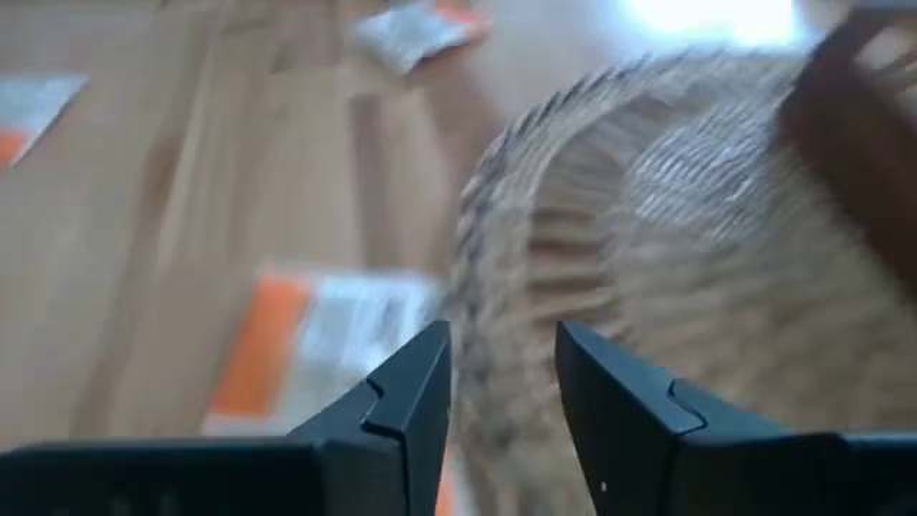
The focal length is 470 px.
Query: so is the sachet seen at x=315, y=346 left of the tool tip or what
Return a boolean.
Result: true
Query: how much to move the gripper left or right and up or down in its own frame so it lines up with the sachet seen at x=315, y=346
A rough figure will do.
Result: left: 6 cm, down: 3 cm
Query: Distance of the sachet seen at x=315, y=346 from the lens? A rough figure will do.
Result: 17 cm
